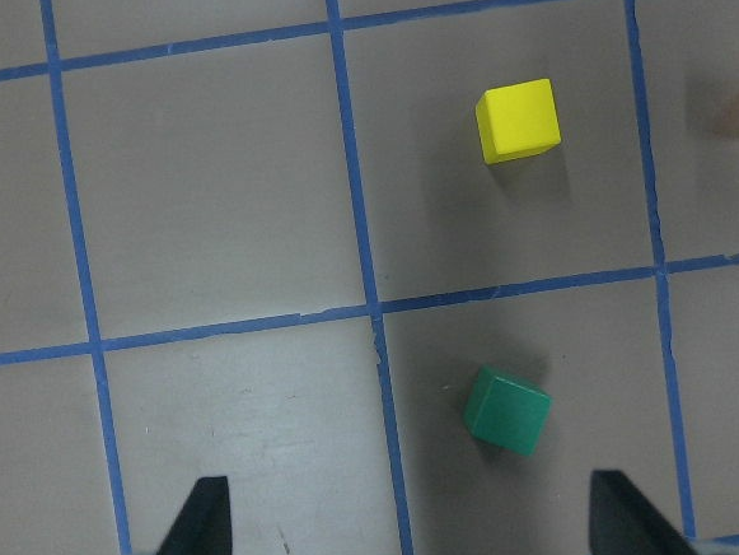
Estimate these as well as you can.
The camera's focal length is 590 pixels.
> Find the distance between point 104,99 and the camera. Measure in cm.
Around 48.9 centimeters
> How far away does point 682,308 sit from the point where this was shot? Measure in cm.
Around 49.7 centimeters
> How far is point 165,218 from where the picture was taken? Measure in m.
Around 0.493 meters
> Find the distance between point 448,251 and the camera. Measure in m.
Around 0.494 meters
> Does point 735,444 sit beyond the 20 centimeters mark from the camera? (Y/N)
Y
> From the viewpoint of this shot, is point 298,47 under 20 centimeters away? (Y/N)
N
